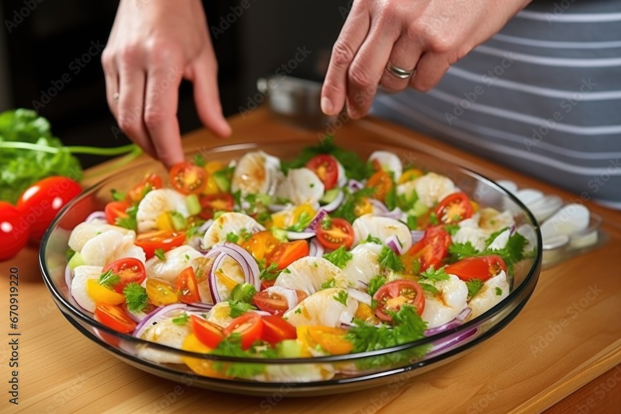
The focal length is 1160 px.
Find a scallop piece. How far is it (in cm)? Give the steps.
Position in the image: (323, 309)
Endpoints: (283, 317), (357, 302)
Span in pixels = √((357 − 283)² + (317 − 302)²) = 76 px
Real span ≈ 5.4 cm
Depth = focal length × real span ÷ span in pixels = 1160 × 5.4 ÷ 76 = 82.4 cm
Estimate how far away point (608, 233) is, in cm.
107.1
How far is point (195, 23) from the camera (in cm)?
110.9
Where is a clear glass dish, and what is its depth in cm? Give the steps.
Position in the image: (330, 363)
Endpoints: (50, 288), (534, 285)
Span in pixels = √((534 − 50)² + (288 − 285)²) = 484 px
Real span ≈ 34.7 cm
Depth = focal length × real span ÷ span in pixels = 1160 × 34.7 ÷ 484 = 83.2 cm
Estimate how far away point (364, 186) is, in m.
1.078
